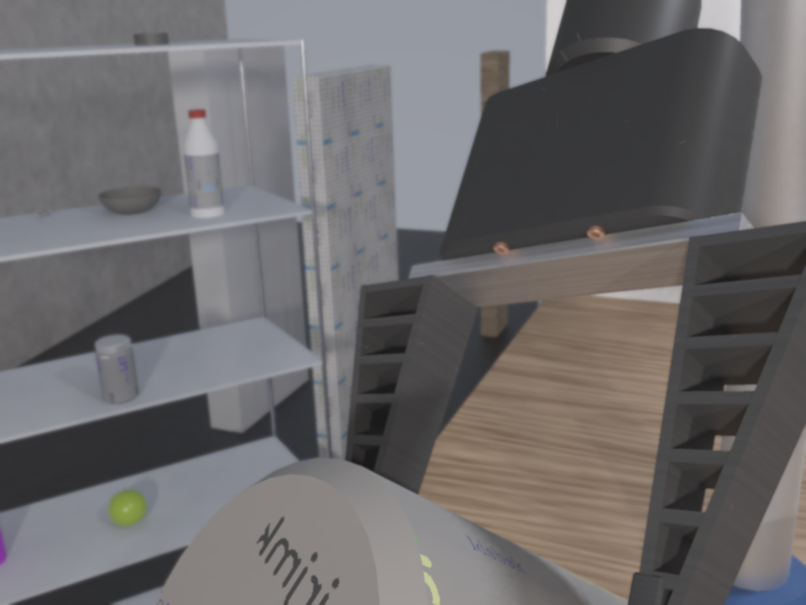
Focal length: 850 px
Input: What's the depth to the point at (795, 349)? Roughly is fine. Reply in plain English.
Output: That's 19 cm.
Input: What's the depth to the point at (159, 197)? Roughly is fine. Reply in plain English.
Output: That's 156 cm.
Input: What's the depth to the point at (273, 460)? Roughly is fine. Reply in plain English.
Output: That's 187 cm.
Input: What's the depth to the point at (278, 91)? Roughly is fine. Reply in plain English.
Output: That's 265 cm.
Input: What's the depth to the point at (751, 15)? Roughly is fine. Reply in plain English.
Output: That's 37 cm.
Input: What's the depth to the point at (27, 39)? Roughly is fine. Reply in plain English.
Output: That's 319 cm.
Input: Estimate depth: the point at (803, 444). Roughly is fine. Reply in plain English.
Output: 46 cm from the camera.
